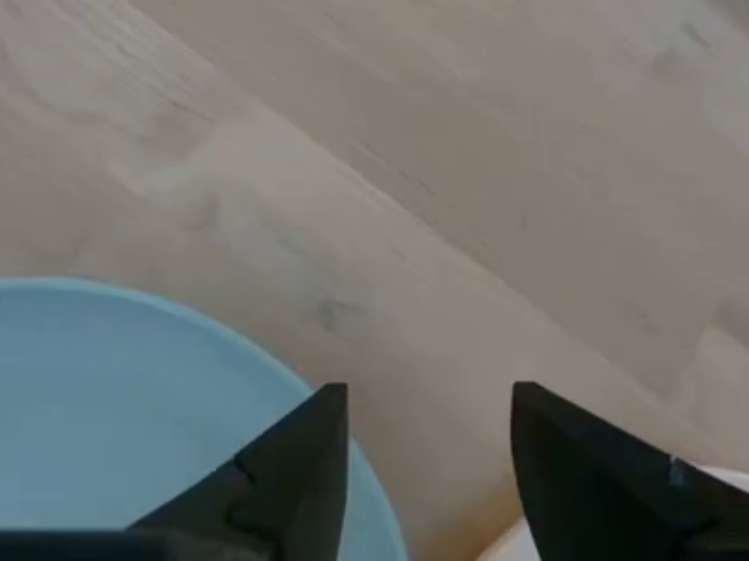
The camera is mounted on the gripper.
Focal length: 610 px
Is the pale blue plate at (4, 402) sitting left or right of the fingertips?
left

